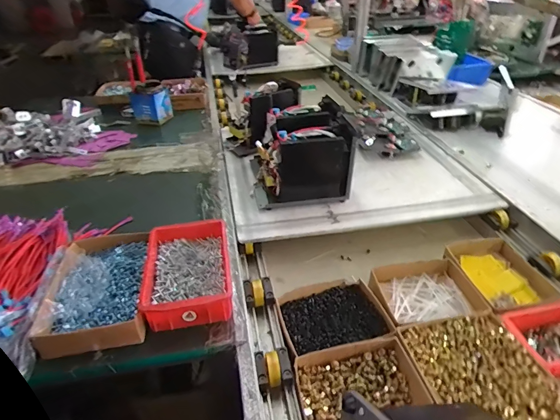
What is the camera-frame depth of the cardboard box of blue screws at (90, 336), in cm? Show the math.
Opposite edges: (89, 238), (89, 352)
Actual size parallel to the image plane ≈ 18.7 cm
Apparent size = 352 - 238 = 114 px
Focal length ≈ 380 px
Depth = focal length · actual size / apparent size = 380 · 18.7 / 114 = 62.3 cm
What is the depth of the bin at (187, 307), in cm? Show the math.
Opposite edges: (185, 222), (185, 327)
Actual size parallel to the image plane ≈ 17.8 cm
Apparent size = 327 - 222 = 105 px
Depth = focal length · actual size / apparent size = 380 · 17.8 / 105 = 64.4 cm
